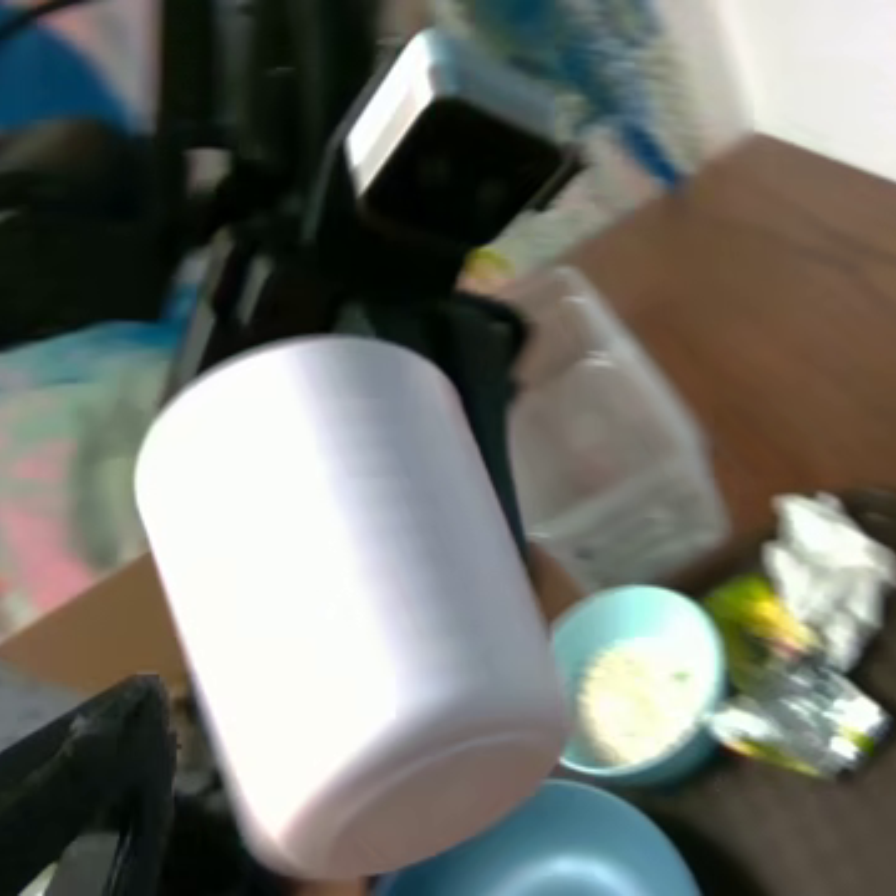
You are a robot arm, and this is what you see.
Compared with the jaws, the large blue round plate located at 573,847 is off to the right.
The range from the camera to the large blue round plate located at 573,847 is 0.429 metres.
Measured in the wrist cam image, the large blue round plate located at 573,847's vertical distance from the end effector's aim line is 0.302 metres down.
